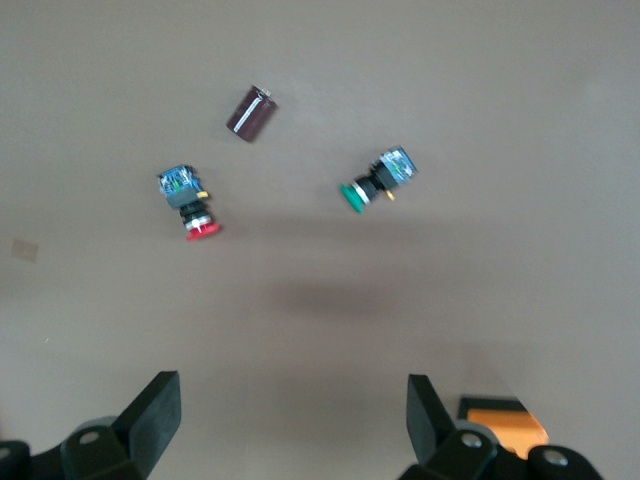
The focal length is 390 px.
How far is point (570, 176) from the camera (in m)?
0.43
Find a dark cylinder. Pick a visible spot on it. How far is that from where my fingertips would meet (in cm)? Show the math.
Where the fingertips would meet: at (297, 382), depth ≈ 16.4 cm
Dark cylinder: at (256, 107), depth ≈ 39.9 cm
Ahead = object depth − fingertip depth = 39.9 − 16.4 = 23.5 cm
Right of the fingertips ≈ -5.7 cm
Down from the fingertips ≈ -19.8 cm
Distance = √(ahead² + right² + down²) = √(23.5² + (-5.7)² + (-19.8)²) = 31.3 cm
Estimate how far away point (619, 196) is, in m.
0.43
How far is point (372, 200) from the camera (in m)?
0.42
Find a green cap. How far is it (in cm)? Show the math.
Position in the image: (350, 192)
Opposite edges: (344, 185), (362, 211)
Span in the image = √((362 − 344)² + (211 − 185)²) = 32 px
Real span ≈ 3.4 cm
Depth = focal length × real span / span in the image = 390 × 3.4 / 32 = 41.4 cm
